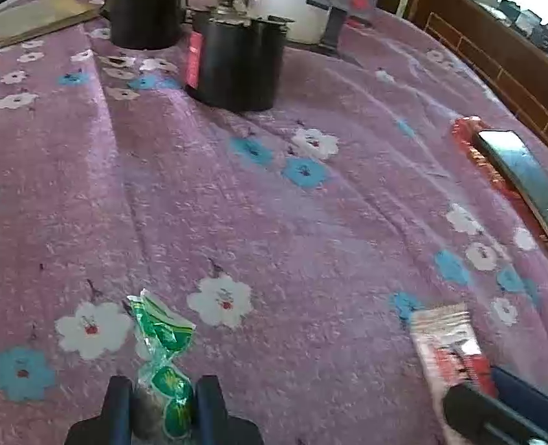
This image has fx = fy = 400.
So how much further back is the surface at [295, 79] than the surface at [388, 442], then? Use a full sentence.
How much farther the surface at [295, 79] is than the surface at [388, 442] from the camera: 6.0 inches.
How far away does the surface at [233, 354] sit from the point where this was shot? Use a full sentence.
The surface at [233, 354] lies at roughly 5.4 inches from the camera.
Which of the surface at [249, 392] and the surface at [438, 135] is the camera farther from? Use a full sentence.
Out of the surface at [249, 392] and the surface at [438, 135], the one further from the camera is the surface at [438, 135].
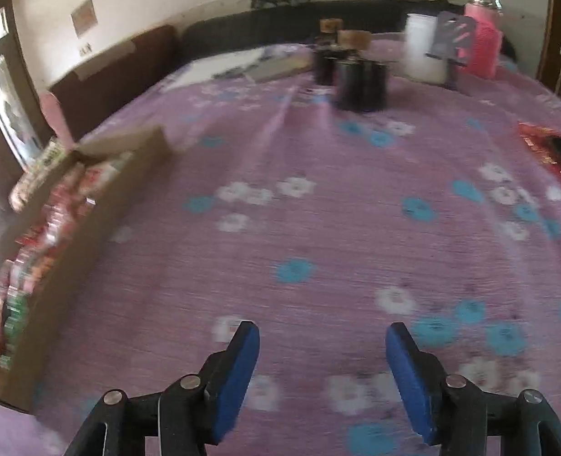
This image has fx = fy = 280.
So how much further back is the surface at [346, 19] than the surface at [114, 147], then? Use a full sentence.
How much farther the surface at [346, 19] is than the surface at [114, 147] from the camera: 30.9 inches.
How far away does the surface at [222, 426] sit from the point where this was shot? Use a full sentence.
The surface at [222, 426] lies at roughly 2.4 inches from the camera.
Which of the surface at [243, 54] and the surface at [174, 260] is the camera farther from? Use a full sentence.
Out of the surface at [243, 54] and the surface at [174, 260], the one further from the camera is the surface at [243, 54].
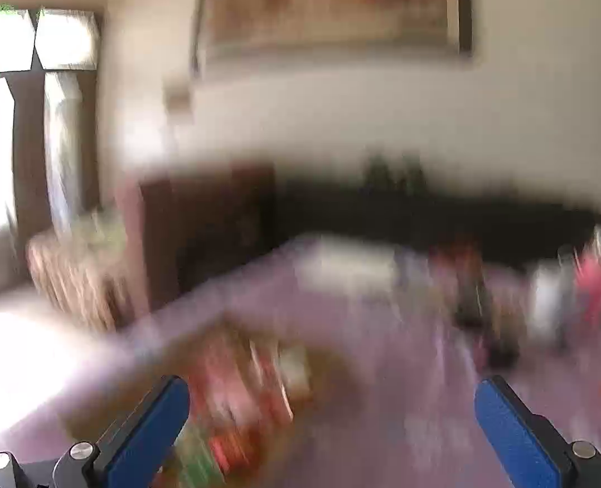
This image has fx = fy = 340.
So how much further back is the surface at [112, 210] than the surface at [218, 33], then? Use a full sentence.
How much farther the surface at [112, 210] is than the surface at [218, 33] from the camera: 18.4 inches.
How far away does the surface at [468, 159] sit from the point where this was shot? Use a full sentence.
The surface at [468, 159] lies at roughly 63.7 inches from the camera.
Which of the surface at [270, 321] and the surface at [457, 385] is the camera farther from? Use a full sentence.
Out of the surface at [270, 321] and the surface at [457, 385], the one further from the camera is the surface at [270, 321].
